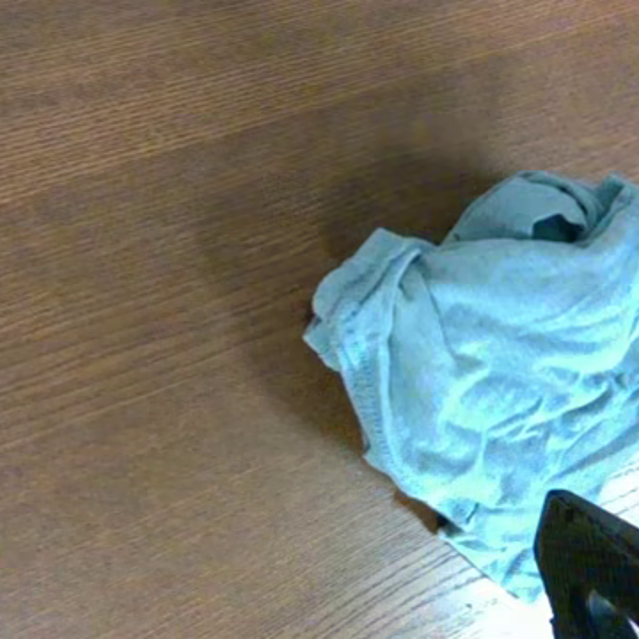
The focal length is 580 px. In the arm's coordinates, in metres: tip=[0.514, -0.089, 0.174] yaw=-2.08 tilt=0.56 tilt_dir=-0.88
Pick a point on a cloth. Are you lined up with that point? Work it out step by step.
Cloth: at (519, 339)
Where the gripper would land: (176, 413)
Gap right in the picture ≈ 0.132 m
Gap up in the picture ≈ 0.035 m
Picture right, in the arm's axes = (cos(yaw), sin(yaw)) = (cos(-2.08), sin(-2.08)) = (-0.487, -0.873)
Picture up, in the arm's axes = (-sin(yaw), cos(yaw)) = (0.873, -0.487)
Move = gap right * picture right + gap up * picture up = 0.132 * (-0.487, -0.873) + 0.035 * (0.873, -0.487) = (-0.034, -0.132) m
Goal = tip + move = (0.514, -0.089) + (-0.034, -0.132) = (0.480, -0.221) m
Length of the move = sqrt((-0.034)^2 + (-0.132)^2) = 0.136 m
Lined up (within 0.02 m)? 0.136 >= 0.02, so no
